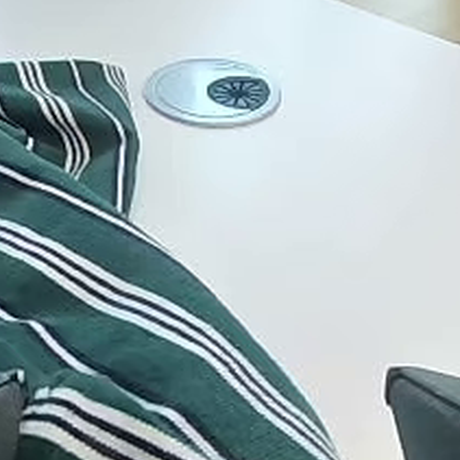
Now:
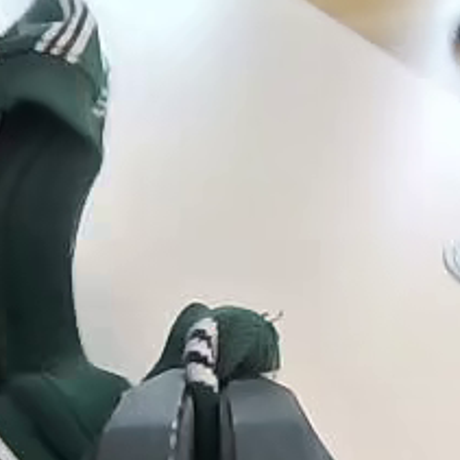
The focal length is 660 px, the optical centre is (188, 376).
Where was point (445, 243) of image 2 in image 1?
[146, 78]
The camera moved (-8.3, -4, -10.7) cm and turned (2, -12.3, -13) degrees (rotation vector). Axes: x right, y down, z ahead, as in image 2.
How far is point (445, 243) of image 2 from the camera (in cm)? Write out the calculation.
Match in image 1: (146, 78)
Lens distortion: small
With the camera's turn undone = (146, 78) rotated by (-2, 12.3, 13) degrees = (353, 114)
Shift in y = 114 - 243 = -129 px
Pixels from centre = 114 - 376 = -262 px
Depth = (focal length · move down - pixels from centre · move ahead) / shift = (660 · (-4) - (-262) · (-10.7)) / (-129) = (-2640 - 2803.4) / (-129) = -5443.4 / (-129) = 42.2 cm
